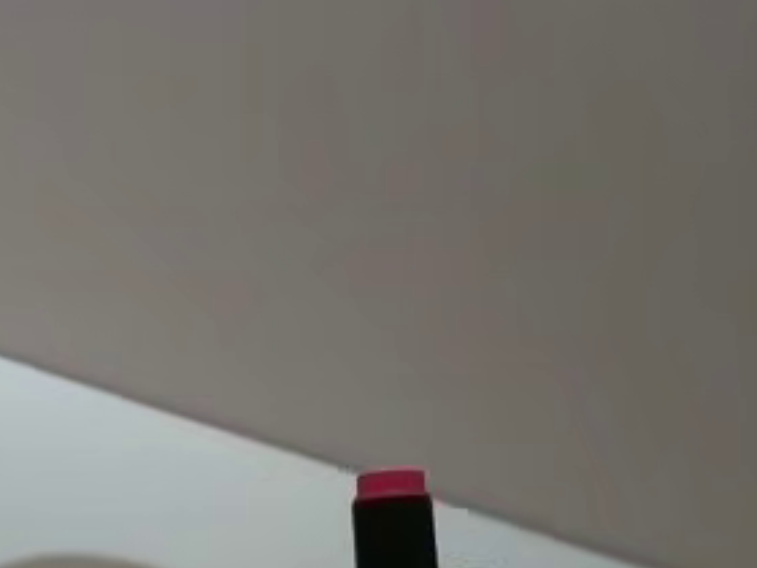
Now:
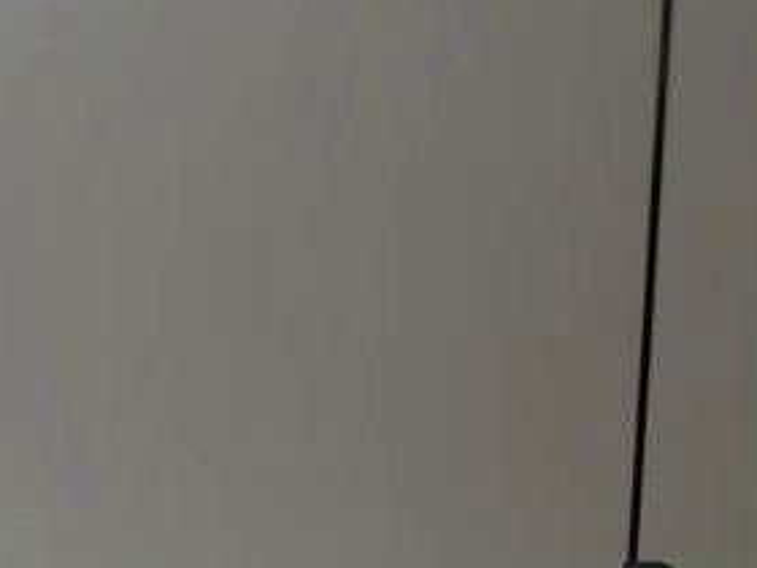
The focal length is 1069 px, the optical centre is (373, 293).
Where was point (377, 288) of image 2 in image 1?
[664, 52]
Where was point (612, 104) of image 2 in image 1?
out of view
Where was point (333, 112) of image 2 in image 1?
out of view
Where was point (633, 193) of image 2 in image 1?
out of view
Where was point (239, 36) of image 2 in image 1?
out of view
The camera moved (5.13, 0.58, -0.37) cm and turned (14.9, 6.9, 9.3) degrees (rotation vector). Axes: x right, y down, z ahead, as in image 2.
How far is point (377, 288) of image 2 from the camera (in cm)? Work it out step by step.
Same point in image 1: (664, 52)
Lens distortion: small
Corrected for the turn = (664, 52) rotated by (-14.9, -6.9, -9.3) degrees = (505, 304)
Disparity in x = 505 - 377 = 128 px
Pixels from centre = 505 - 373 = 132 px
Depth = (focal length · move right - pixels from centre · move ahead) / disparity = (1069 · 5.13 - 132 · (-0.37)) / 128 = (5483.97 - (-48.84)) / 128 = 5532.81 / 128 = 43.2 cm
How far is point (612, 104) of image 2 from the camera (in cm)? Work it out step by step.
Same point in image 1: out of view, so can't triangulate
Depth ≈ 39.6 cm
